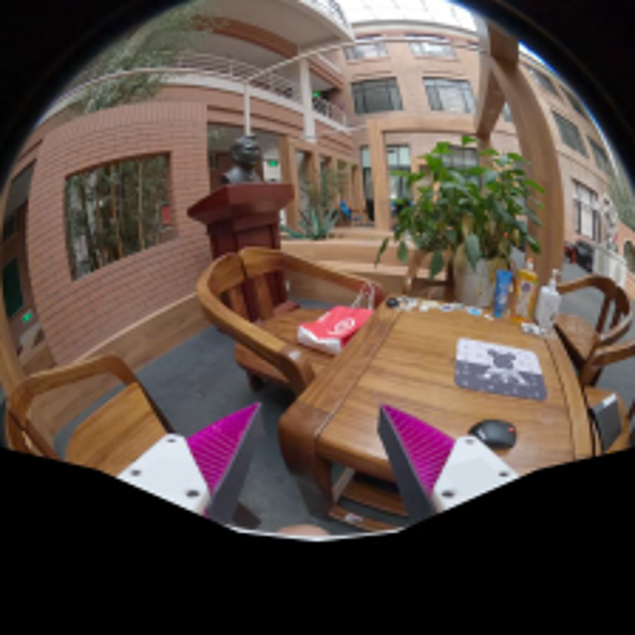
From the camera's point of view, is the spot at <395, 123> more than 180 cm away? Answer yes or no.
=> yes
What is the distance between the camera and the spot at <140, 406>?
=> 64.8 cm
Depth-wise, how much farther is the spot at <437, 131> than the spot at <437, 386>?
=> 284.0 cm
